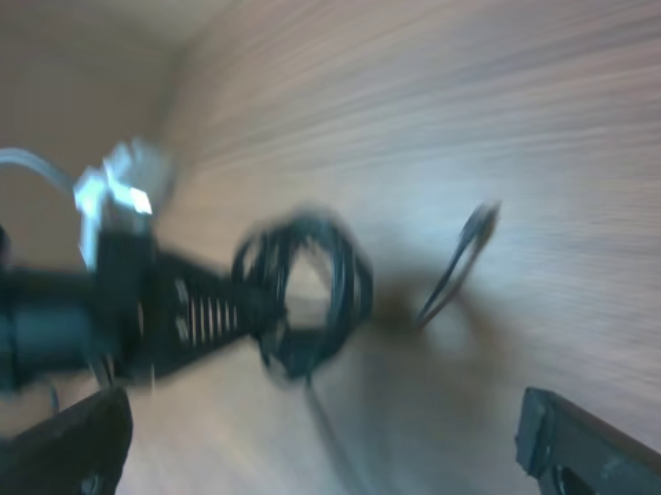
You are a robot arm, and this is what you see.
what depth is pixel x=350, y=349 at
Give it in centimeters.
Somewhere near 29.3 cm.
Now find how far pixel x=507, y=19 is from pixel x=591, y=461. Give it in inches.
Straight line: 10.6 in.
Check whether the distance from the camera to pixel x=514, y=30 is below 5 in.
No
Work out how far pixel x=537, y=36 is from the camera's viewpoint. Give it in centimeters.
Looks like 24.9 cm.
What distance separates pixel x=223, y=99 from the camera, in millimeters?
About 592 mm from the camera.
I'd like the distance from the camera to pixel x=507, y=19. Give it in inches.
Looks like 10.6 in.
